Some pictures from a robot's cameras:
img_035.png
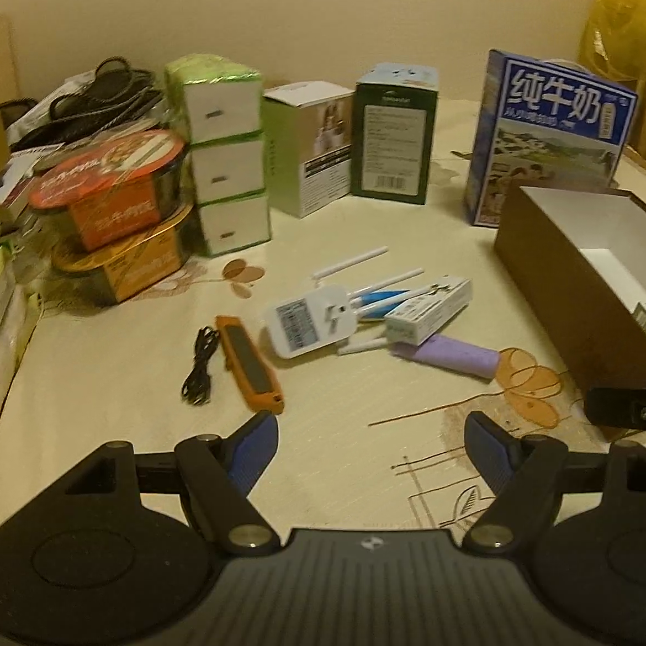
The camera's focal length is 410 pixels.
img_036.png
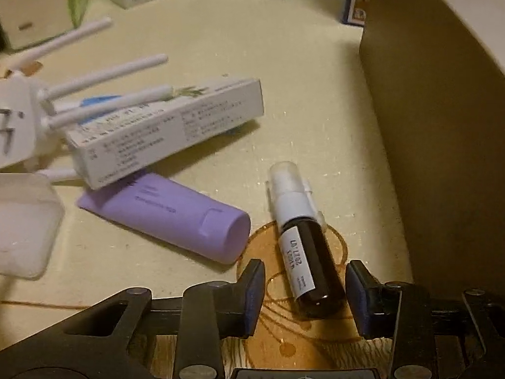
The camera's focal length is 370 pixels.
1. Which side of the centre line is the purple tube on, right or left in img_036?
left
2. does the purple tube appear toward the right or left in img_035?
right
